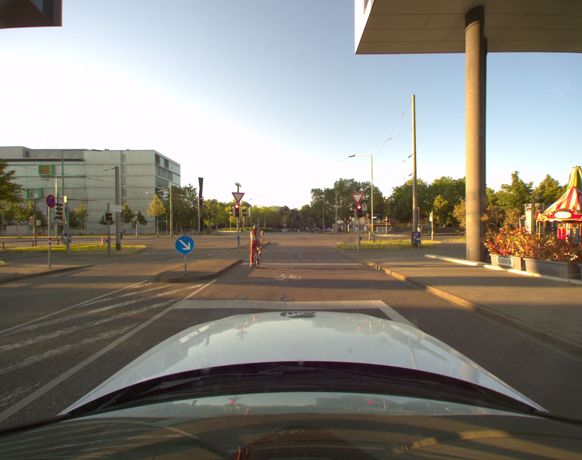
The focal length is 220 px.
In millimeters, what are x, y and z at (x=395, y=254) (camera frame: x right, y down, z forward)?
(5819, 1485, 12558)

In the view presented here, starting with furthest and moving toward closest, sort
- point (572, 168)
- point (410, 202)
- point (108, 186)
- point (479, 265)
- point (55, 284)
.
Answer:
point (108, 186), point (410, 202), point (572, 168), point (479, 265), point (55, 284)

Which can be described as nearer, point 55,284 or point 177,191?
point 55,284

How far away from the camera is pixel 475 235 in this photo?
9.23 metres

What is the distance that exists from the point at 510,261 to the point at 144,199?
82.9 meters

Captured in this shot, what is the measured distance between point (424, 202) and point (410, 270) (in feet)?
197

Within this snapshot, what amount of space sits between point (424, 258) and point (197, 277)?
10034 millimetres

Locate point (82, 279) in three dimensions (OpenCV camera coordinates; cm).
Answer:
(-748, 175, 767)

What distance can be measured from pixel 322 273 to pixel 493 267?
19.6 feet

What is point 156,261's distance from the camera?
465 inches

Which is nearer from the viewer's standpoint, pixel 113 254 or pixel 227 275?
pixel 227 275

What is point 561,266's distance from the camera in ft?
18.6

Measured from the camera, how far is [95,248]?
1824cm

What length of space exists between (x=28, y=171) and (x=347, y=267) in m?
106

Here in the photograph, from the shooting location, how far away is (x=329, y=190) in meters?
67.4

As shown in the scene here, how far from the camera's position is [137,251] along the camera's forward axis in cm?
1673

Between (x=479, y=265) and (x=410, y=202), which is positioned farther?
(x=410, y=202)

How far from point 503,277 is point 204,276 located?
883 centimetres

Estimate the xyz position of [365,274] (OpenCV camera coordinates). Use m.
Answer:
(2.46, 1.58, 7.63)

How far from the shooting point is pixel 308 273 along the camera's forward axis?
307 inches

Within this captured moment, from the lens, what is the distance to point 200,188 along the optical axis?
7094 centimetres

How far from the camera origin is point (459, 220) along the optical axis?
10.4m

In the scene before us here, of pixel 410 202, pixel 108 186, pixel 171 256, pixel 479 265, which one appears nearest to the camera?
pixel 479 265
